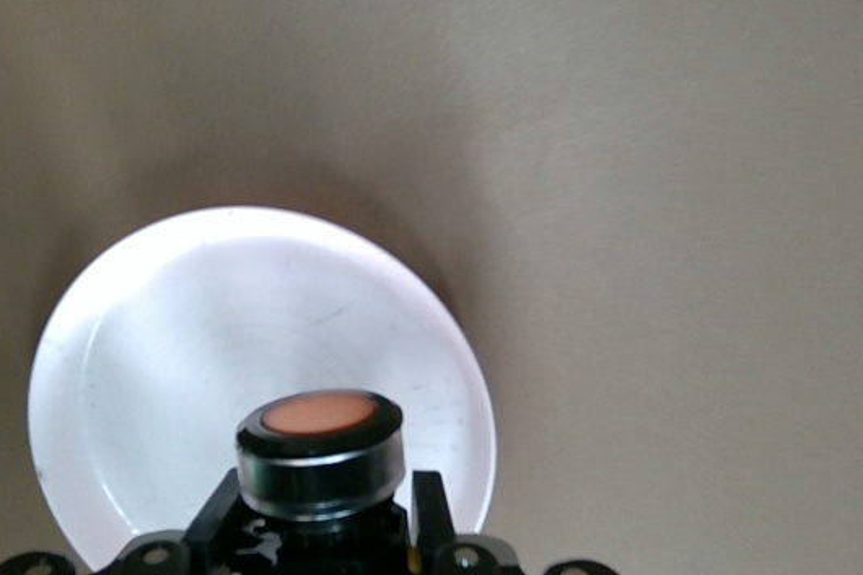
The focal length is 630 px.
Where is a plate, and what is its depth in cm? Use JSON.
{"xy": [220, 311], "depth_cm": 25.2}
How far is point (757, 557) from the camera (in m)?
0.255
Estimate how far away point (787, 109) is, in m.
0.222
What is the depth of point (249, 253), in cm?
24.4
